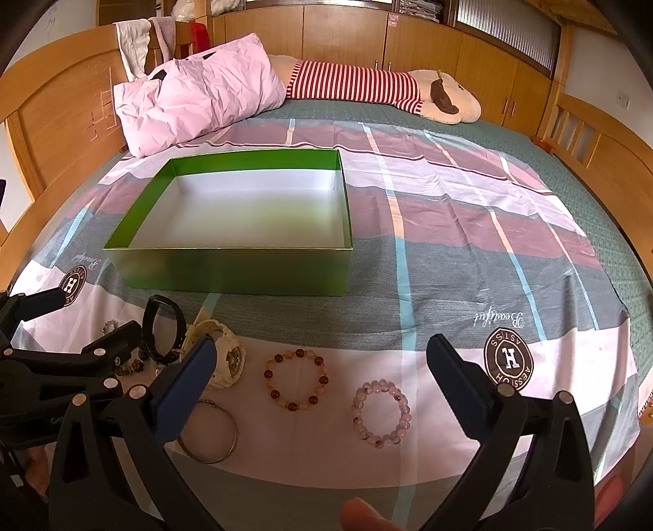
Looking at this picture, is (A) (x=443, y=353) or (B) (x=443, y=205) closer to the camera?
(A) (x=443, y=353)

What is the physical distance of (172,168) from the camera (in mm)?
340

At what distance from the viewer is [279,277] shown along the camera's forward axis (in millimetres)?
239

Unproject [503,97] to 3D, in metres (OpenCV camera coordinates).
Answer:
(1.004, -0.932, 0.875)

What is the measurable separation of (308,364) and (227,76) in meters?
0.791

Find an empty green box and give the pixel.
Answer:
(229, 270)

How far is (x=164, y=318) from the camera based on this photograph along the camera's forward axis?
23.6 cm

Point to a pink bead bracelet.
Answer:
[382, 413]

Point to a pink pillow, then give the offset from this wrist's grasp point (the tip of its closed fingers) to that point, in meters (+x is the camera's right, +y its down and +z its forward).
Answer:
[196, 90], offset (-0.337, -0.505, 0.357)

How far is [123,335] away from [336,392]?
0.174 meters

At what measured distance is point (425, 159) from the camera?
49.8 cm

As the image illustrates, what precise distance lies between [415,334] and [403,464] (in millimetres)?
131

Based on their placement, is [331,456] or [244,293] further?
[244,293]

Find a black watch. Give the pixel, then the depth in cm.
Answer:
(161, 327), 22.9 cm

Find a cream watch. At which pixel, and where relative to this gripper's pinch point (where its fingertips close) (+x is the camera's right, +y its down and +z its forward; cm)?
(223, 353), offset (-8.5, 3.7, 6.1)

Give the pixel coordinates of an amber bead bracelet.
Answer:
(296,378)

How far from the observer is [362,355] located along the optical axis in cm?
22.4

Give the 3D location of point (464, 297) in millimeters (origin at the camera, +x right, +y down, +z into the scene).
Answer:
(172, 38, 268)

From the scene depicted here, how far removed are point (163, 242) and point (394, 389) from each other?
1.126 feet

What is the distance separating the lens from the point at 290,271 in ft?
0.765

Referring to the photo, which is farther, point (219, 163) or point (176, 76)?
point (176, 76)

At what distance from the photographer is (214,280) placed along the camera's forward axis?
0.797 ft

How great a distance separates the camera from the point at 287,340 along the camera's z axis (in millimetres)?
232
